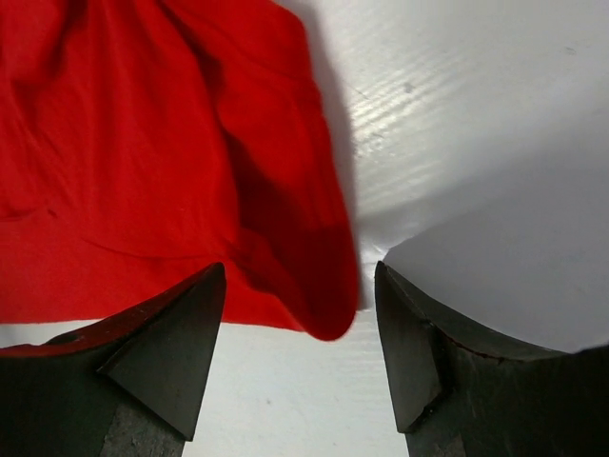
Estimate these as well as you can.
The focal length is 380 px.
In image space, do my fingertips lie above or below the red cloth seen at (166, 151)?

Below

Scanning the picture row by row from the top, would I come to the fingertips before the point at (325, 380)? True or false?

True

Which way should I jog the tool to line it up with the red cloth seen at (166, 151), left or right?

Left

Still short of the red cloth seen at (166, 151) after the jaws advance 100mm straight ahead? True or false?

False

